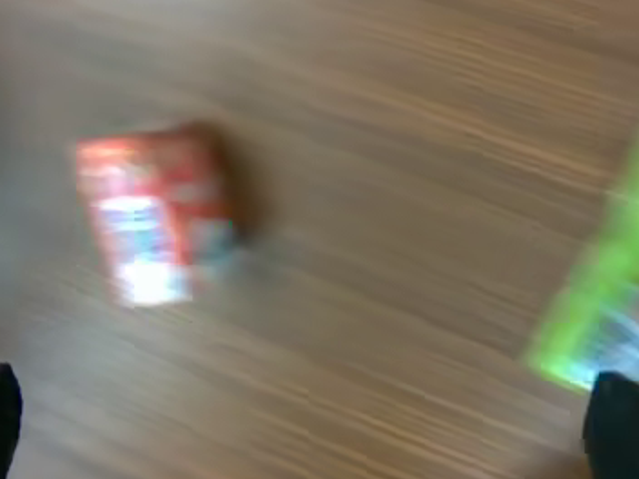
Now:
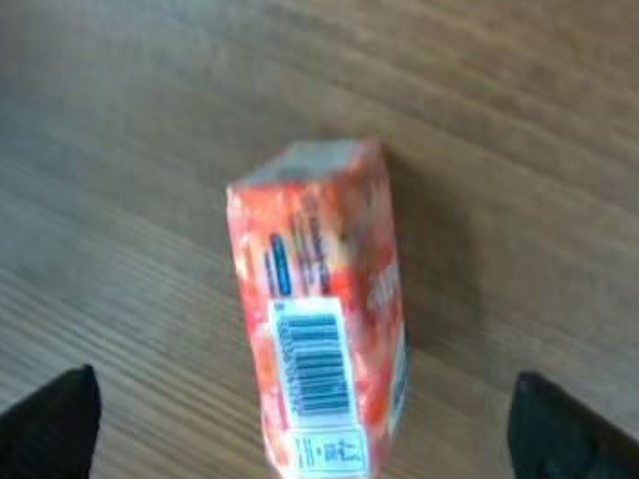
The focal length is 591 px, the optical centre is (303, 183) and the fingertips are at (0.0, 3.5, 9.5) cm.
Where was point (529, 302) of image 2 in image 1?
[308, 213]
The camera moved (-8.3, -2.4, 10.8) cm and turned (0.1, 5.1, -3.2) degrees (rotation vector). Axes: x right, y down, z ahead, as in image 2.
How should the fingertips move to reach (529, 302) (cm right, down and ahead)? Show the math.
Match in image 1: (308, 213)
Lens distortion: small
Without the rotation = (308, 213) rotated by (-0.1, -5.1, 3.2) degrees = (254, 213)
Parallax in x = 254 - 529 = -275 px
Pixels from centre = 254 - 303 = -49 px
Depth = (focal length · move right - pixels from centre · move ahead) / parallax = (591 · (-8.3) - (-49) · 10.8) / (-275) = (-4905.3 - (-529.2)) / (-275) = -4376.1 / (-275) = 15.9 cm
Right of the camera = (x - centre x) · depth / focal length = (529 - 303) · 15.9 / 591 = 6.1 cm
Down from the camera = (y - centre y) · depth / focal length = (302 - 183) · 15.9 / 591 = 3.2 cm
From the fingertips = (right, down, depth) - fingertips = (6.1, 3.2, 15.9) - (0.0, 3.5, 9.5) = (6.1, -0.3, 6.4) cm
Between the fingers? no
